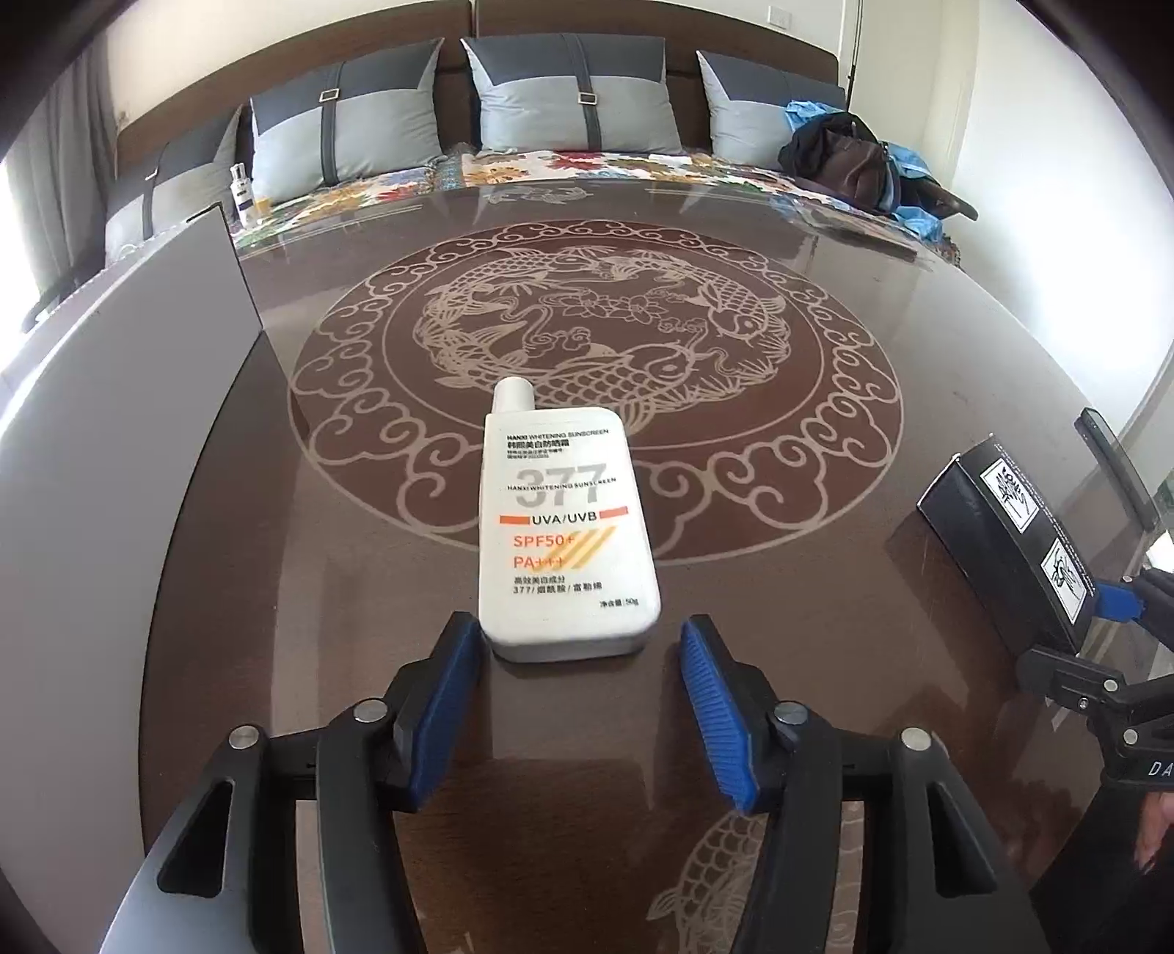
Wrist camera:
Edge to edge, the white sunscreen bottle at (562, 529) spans 4.9 centimeters.
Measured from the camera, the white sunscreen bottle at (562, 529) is 12.8 centimeters away.
